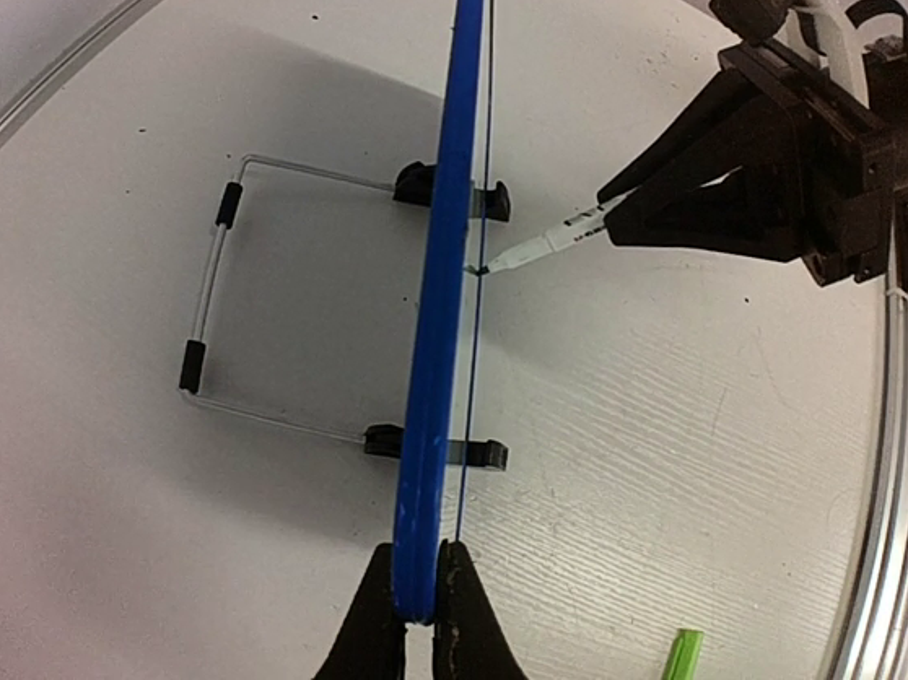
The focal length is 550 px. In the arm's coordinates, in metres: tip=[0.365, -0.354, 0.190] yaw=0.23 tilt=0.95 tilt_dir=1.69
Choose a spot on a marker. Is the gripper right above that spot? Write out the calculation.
Marker: at (581, 225)
Going straight down, the gripper lands at: (373, 555)
Gap right in the picture ≈ 0.072 m
Gap up in the picture ≈ 0.123 m
Picture right, in the arm's axes = (cos(yaw), sin(yaw)) = (cos(0.23), sin(0.23)) = (0.974, 0.228)
Picture up, in the arm's axes = (-sin(yaw), cos(yaw)) = (-0.228, 0.974)
Move = gap right × picture right + gap up × picture up = 0.072 × (0.974, 0.228) + 0.123 × (-0.228, 0.974) = (0.042, 0.136) m
New position = tip + move = (0.365, -0.354) + (0.042, 0.136) = (0.407, -0.218) m
Distance to move = √(0.042² + 0.136²) = 0.142 m
Lined up (within 0.02 m)? 0.142 ≥ 0.02, so no
